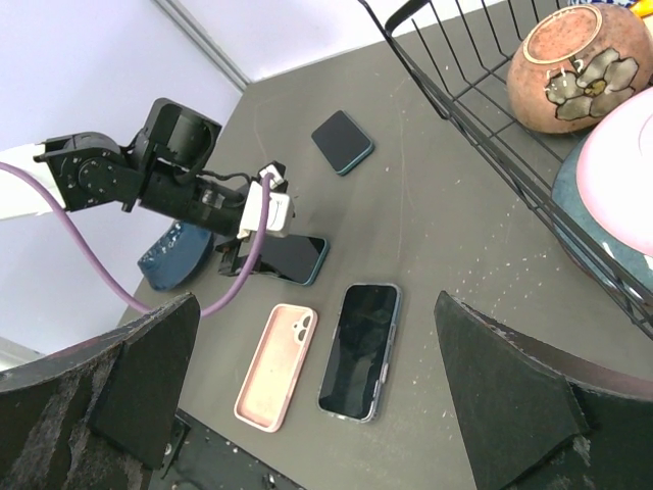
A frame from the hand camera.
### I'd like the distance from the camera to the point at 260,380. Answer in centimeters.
About 50.7 centimeters.

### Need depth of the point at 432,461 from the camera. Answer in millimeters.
About 349 millimeters.

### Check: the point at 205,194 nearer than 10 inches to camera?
Nope.

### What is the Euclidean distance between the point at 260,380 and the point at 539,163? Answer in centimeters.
About 41.3 centimeters.

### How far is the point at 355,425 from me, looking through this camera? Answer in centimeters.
About 40.7 centimeters.

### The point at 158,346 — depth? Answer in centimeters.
About 11.3 centimeters.

